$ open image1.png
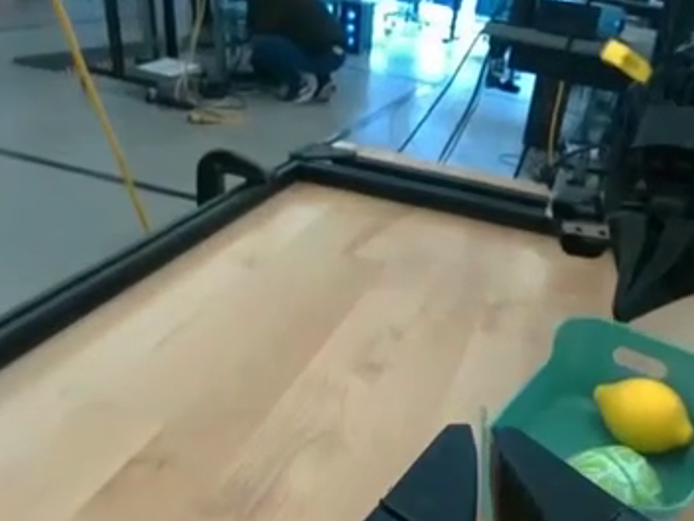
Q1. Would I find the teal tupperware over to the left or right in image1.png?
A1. Right.

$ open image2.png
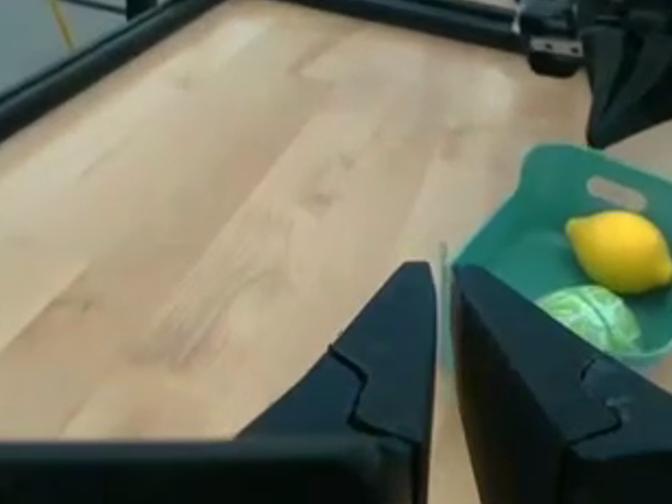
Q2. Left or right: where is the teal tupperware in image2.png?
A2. Right.

